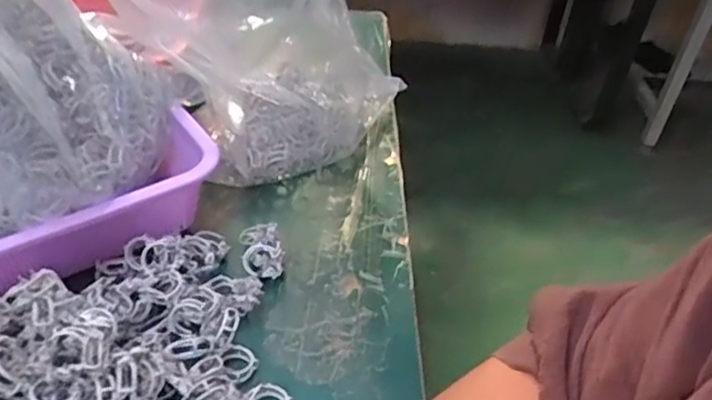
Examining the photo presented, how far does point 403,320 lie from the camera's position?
42.8cm

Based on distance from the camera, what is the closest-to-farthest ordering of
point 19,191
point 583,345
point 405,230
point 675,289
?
1. point 675,289
2. point 583,345
3. point 19,191
4. point 405,230

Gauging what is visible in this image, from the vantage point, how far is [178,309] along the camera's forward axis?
384 millimetres

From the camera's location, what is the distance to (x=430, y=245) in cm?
149.2

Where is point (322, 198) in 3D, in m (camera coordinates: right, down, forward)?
(-0.029, -0.001, 0.521)

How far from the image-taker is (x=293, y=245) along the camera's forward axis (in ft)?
1.54

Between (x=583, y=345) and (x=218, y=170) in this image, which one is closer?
(x=583, y=345)

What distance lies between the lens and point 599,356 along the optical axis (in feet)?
0.94

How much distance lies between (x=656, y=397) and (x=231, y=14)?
345 mm

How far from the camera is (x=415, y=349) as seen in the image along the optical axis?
0.41 m

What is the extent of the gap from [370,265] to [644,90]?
247.1 centimetres

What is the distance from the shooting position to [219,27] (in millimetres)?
433

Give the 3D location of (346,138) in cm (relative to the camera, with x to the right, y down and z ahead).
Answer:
(-0.8, -5.7, 55.5)

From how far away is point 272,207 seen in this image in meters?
0.51

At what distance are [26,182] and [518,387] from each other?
1.067 ft

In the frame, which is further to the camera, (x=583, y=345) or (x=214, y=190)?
(x=214, y=190)

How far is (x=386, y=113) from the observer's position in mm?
616

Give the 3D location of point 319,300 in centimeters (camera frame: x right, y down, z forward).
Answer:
(-2.7, 7.3, 43.4)

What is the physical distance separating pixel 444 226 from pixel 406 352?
44.74 inches

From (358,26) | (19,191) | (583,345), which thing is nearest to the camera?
(583,345)

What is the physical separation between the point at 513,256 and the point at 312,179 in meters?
1.21

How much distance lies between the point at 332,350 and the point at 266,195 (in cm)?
17.4
